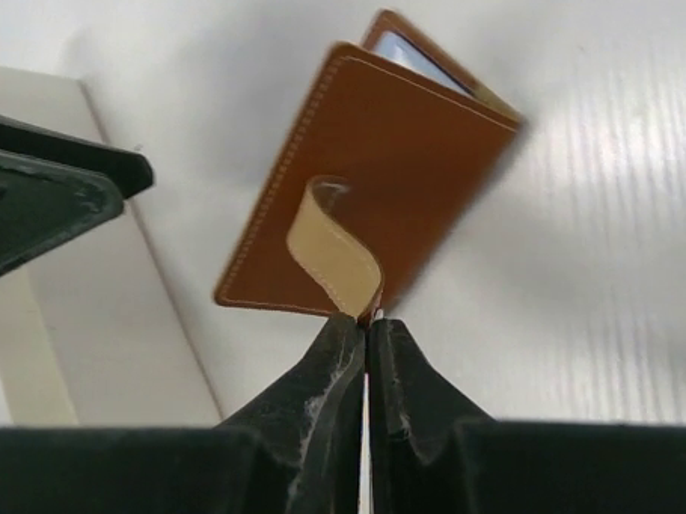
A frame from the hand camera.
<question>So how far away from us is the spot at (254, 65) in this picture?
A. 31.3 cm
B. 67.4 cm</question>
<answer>A</answer>
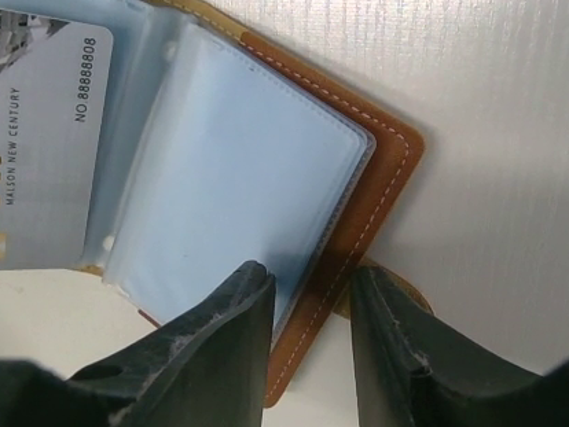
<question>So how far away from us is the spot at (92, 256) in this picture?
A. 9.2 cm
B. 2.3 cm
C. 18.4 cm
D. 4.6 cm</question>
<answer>C</answer>
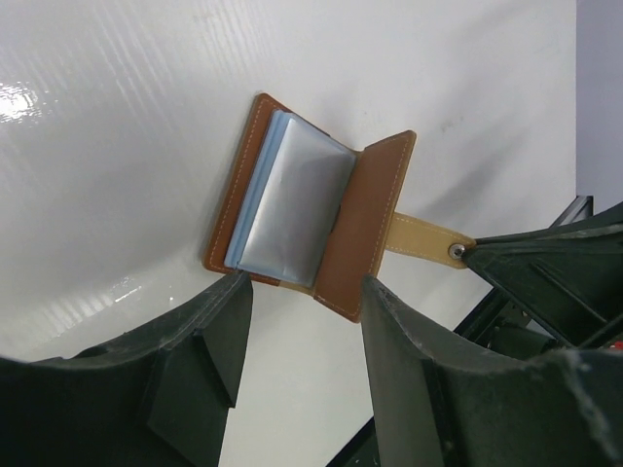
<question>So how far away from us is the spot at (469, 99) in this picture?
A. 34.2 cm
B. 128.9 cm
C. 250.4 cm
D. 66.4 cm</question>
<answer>A</answer>
